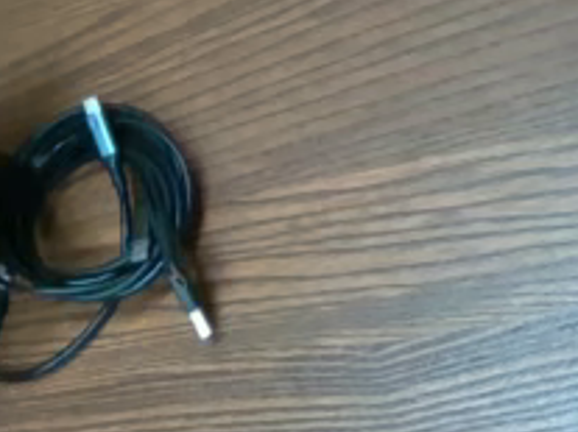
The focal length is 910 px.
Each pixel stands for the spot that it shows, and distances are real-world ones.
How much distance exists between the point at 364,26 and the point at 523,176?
0.104 m

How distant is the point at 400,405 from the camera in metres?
0.350

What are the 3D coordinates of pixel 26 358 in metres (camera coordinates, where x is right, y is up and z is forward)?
(-0.120, -0.065, 0.428)

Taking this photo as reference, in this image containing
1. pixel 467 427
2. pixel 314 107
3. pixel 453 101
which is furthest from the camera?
pixel 314 107

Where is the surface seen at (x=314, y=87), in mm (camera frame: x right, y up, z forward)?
(12, 58, 407)

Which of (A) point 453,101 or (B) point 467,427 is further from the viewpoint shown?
(A) point 453,101

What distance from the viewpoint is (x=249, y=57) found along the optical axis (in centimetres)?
42.7

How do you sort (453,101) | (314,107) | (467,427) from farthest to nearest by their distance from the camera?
(314,107), (453,101), (467,427)

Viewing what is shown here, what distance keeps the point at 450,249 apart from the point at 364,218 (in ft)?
0.130

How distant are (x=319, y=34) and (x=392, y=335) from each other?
0.144m

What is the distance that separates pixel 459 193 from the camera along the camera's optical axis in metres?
0.365

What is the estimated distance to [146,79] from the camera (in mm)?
448

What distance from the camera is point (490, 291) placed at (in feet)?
1.143

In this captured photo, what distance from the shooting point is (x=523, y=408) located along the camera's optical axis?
13.05 inches

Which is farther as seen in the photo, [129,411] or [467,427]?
[129,411]

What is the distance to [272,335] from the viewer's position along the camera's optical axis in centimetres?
38.0

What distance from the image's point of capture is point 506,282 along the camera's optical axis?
1.137 feet

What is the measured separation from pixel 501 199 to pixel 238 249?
115 millimetres

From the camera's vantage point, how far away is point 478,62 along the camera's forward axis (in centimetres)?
37.7

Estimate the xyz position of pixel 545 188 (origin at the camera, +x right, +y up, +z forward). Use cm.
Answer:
(10.0, 1.1, 35.1)

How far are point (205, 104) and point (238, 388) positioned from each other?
0.134 m

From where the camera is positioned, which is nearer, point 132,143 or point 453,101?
point 453,101

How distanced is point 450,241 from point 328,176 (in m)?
0.062
